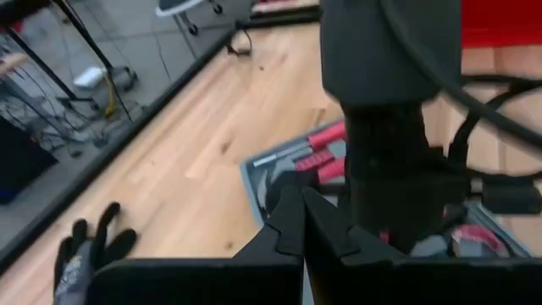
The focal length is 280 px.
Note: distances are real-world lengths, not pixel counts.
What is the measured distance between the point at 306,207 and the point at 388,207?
9.2 centimetres

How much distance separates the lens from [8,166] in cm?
199.8

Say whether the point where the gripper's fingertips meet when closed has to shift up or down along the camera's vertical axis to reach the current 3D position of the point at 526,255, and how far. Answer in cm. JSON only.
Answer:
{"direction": "down", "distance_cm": 6.9}

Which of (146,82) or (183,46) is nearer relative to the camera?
(146,82)

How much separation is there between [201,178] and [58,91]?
327.3 cm

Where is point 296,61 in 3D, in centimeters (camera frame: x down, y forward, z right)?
(-20.1, 58.4, 5.0)

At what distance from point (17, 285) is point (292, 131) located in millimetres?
452

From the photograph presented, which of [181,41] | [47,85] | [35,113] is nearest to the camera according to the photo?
[35,113]

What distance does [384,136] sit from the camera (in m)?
0.163

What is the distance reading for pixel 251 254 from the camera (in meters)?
0.058

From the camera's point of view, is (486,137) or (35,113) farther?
(35,113)

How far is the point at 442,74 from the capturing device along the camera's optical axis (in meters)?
0.115

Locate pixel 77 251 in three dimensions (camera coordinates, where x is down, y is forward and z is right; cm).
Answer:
(13.2, 37.5, -27.0)

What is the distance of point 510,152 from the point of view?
307 mm

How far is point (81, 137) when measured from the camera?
2334 mm

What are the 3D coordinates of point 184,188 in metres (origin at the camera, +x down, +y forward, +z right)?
(0.050, 0.419, -0.136)

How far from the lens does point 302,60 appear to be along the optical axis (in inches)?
22.83

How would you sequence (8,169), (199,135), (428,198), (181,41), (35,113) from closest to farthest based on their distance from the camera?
(428,198)
(199,135)
(8,169)
(35,113)
(181,41)

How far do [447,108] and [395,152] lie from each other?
282mm

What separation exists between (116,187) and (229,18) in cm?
346.4

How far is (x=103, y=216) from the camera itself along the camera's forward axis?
0.392m

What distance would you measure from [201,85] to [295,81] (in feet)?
0.757

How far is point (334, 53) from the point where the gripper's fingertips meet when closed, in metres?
0.072

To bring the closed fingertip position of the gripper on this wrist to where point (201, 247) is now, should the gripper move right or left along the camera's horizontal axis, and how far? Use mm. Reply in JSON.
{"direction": "left", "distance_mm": 99}

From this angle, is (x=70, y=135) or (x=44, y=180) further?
(x=70, y=135)

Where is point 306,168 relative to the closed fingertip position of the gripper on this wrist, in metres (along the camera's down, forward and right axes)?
(-0.004, 0.232, 0.031)

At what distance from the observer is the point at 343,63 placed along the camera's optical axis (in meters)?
0.128
